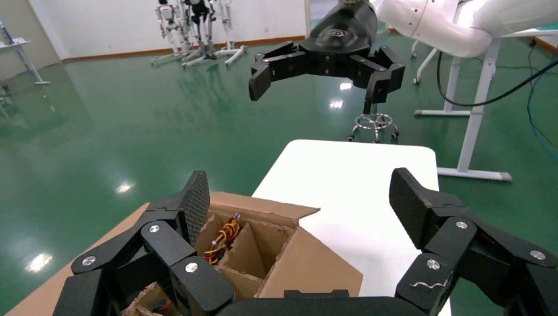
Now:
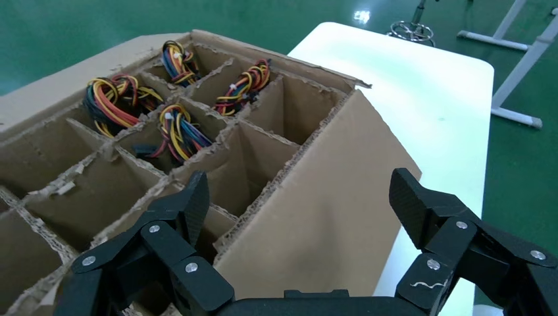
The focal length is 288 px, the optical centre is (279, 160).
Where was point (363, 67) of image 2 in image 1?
[328, 174]
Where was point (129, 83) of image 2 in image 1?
hidden
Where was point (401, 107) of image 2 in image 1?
[364, 204]
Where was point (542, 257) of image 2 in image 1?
on the gripper
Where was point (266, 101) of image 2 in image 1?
[239, 246]
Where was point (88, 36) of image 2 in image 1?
[95, 179]
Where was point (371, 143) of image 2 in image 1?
[315, 265]
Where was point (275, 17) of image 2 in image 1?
[256, 130]
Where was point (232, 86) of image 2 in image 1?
[213, 242]
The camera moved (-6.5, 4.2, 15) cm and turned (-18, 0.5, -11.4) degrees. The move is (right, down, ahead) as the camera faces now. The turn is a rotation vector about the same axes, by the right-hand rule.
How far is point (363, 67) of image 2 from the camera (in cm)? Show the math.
In image 1: (328, 174)
Lens distortion: small
Without the rotation = (328, 174) rotated by (18, -0.5, 11.4) degrees = (332, 92)
Parallax in x = 332 - 363 = -31 px
Pixels from centre = 332 - 279 = 53 px
Depth = (focal length * move right - pixels from centre * move ahead) / parallax = (288 * (-6.5) - 53 * 15) / (-31) = (-1872 - 795) / (-31) = -2667 / (-31) = 86.0 cm
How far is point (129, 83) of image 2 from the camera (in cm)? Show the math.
In image 1: hidden, so can't triangulate
Depth by eye ~ 33.3 cm
